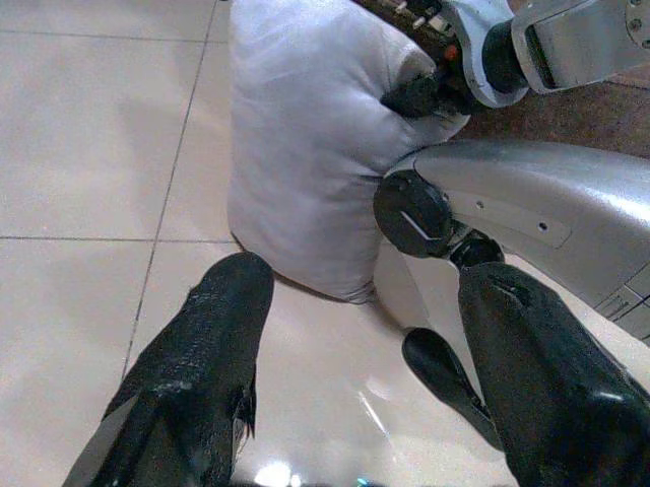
[request] The pillow seen at (305, 132) is how far from the camera?
A: 417mm B: 695mm
[reply] A
[request] Along the viewing direction, how far away is the surface at (530, 187)?
A: 268mm B: 560mm C: 387mm
[reply] A
[request] Not the pixel distance, the real one: how far is the surface at (181, 269) from the pillow seen at (305, 132)?
A: 347mm B: 496mm
[reply] A
[request] I'm trying to tell which is farther from the camera, the surface at (215, 375) or the surface at (18, 273).
A: the surface at (215, 375) B: the surface at (18, 273)
[reply] B
[request] Please report the distance between the lens and the surface at (360, 40).
A: 363mm B: 203mm
[reply] A
[request] checking depth order, the surface at (217, 470) or the surface at (181, 269) nearer the camera?
A: the surface at (181, 269) B: the surface at (217, 470)
[reply] B
[request] Let me check the distance from the surface at (217, 470) to the surface at (360, 40).
A: 367mm B: 108mm C: 199mm D: 675mm
[reply] A
[request] Measure how far the surface at (530, 187) and the surface at (454, 376) are from each other.
A: 182mm B: 382mm
[reply] B
